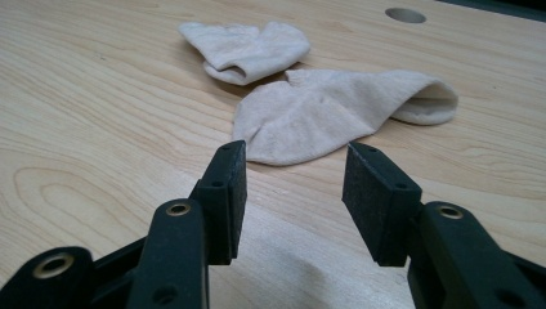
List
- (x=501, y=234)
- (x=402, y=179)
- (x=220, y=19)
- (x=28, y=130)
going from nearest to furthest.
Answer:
(x=402, y=179), (x=501, y=234), (x=28, y=130), (x=220, y=19)

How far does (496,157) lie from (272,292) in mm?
166

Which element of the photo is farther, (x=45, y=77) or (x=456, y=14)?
(x=456, y=14)

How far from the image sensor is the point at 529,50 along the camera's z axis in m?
0.29

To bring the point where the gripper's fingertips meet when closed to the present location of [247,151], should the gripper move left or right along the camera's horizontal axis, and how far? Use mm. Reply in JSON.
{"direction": "left", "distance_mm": 23}

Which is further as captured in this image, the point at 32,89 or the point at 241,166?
the point at 32,89

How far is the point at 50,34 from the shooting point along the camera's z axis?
0.26 meters

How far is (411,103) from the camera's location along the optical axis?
19.5cm

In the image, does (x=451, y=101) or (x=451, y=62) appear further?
(x=451, y=62)

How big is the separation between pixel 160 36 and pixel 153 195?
0.616ft

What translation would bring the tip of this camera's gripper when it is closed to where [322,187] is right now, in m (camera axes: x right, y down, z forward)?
(0.019, 0.012, 0.042)

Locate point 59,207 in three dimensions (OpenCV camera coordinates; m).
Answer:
(-0.105, 0.026, 0.137)

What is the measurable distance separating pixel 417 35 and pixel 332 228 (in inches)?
10.60

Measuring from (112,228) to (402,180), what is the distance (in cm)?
12.6

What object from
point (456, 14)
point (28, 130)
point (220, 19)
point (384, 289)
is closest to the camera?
point (384, 289)

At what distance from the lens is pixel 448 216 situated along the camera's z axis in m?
0.07

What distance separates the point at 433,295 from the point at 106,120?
19.6 cm

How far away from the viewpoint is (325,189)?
0.502 ft

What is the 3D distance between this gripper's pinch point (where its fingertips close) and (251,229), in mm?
42

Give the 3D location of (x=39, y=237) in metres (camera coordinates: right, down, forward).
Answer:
(-0.106, 0.038, 0.126)

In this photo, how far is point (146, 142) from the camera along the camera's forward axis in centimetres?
17.1

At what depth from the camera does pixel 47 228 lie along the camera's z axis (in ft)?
0.42

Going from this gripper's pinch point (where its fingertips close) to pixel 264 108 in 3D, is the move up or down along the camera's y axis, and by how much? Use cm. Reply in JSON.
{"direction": "up", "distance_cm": 3.5}

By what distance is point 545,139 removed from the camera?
0.19 m

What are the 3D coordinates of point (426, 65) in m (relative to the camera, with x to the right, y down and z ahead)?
(0.143, -0.083, 0.259)

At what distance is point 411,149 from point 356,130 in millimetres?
37

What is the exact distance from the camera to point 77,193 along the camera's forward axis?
0.14m
